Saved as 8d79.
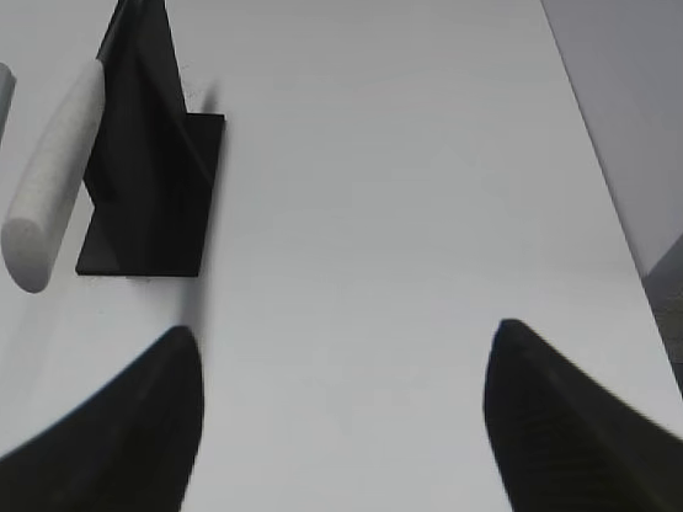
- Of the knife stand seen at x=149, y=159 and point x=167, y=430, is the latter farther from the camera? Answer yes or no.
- no
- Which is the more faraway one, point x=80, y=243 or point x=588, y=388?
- point x=80, y=243
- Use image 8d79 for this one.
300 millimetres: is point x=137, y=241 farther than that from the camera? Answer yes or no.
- yes
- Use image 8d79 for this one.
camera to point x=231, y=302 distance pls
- approx. 397 millimetres
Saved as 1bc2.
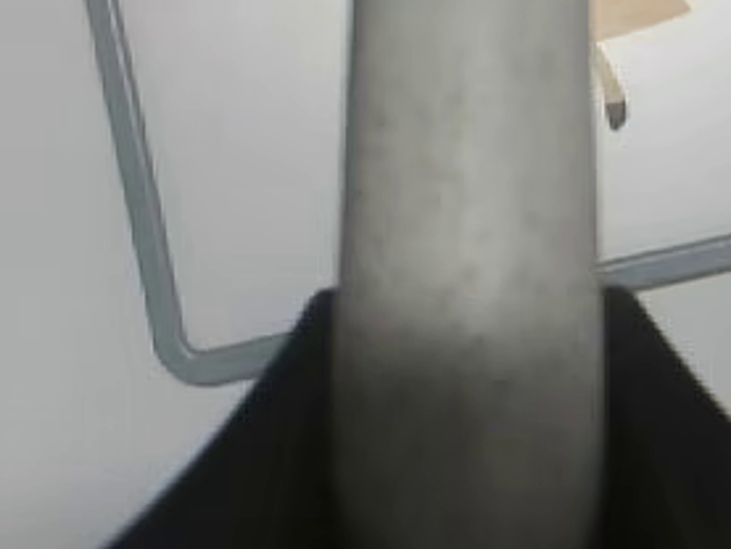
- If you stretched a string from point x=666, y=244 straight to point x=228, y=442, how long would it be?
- approx. 233 millimetres
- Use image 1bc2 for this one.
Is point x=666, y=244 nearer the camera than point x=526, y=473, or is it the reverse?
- point x=526, y=473
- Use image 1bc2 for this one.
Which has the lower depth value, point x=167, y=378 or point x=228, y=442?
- point x=228, y=442
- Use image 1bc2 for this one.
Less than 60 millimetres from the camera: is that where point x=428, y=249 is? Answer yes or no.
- no
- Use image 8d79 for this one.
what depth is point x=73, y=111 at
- approx. 282 millimetres
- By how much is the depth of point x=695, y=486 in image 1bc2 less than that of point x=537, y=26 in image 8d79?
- 503 millimetres
